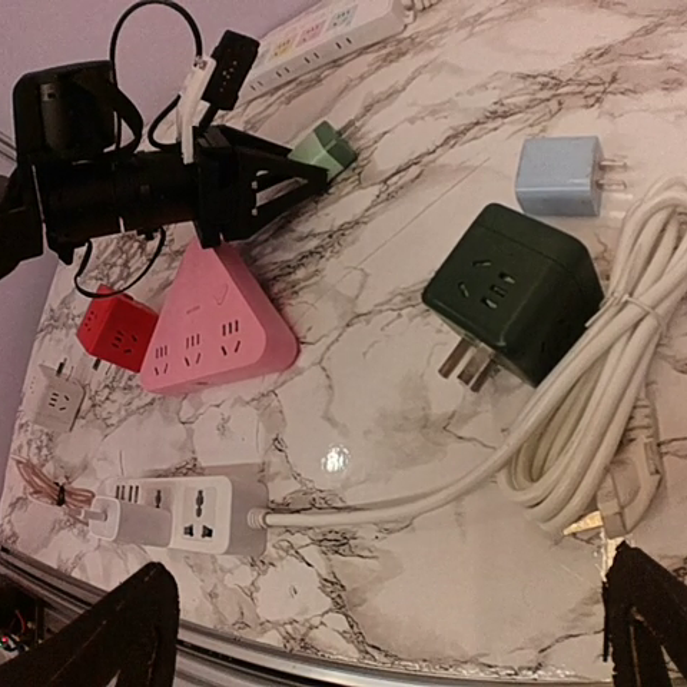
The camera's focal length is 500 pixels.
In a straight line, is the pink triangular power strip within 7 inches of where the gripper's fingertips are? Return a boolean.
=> False
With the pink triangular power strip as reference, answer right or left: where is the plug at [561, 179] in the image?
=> Right
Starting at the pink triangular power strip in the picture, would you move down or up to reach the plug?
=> Up
